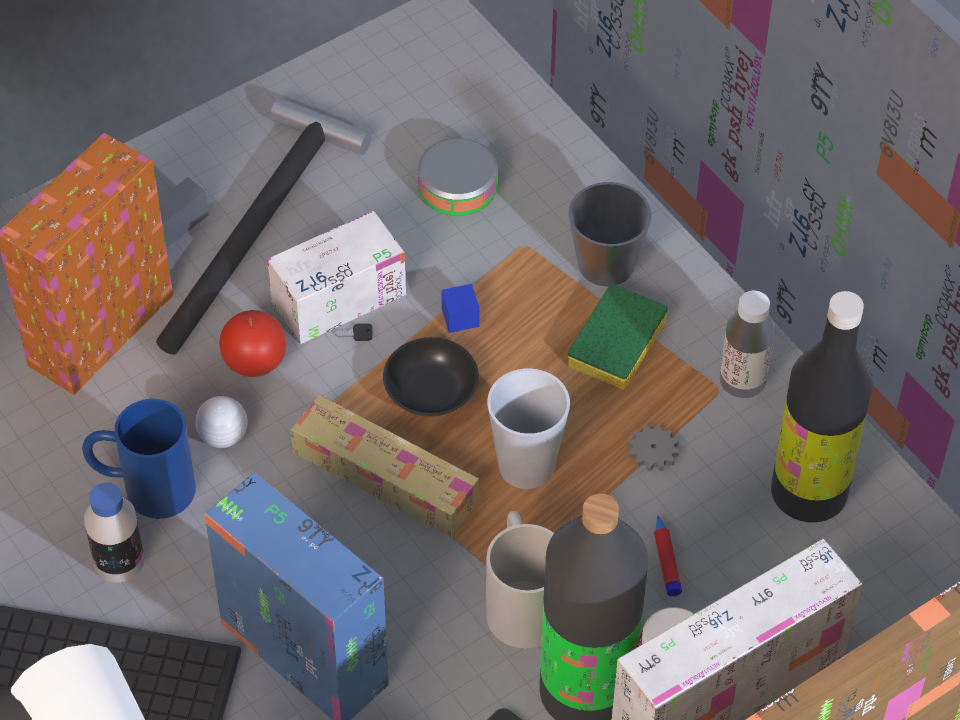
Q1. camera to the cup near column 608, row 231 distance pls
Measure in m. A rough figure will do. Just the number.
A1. 2.7

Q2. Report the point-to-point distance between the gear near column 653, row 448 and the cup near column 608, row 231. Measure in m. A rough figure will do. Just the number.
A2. 0.3

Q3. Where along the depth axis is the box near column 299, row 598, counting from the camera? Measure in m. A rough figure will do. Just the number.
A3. 2.2

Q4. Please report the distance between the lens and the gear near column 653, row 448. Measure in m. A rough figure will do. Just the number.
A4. 2.5

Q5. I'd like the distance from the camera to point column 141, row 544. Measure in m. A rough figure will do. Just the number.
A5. 2.4

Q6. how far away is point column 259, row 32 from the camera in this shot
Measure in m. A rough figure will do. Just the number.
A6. 3.9

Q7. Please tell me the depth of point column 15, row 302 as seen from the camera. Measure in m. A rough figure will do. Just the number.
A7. 2.5

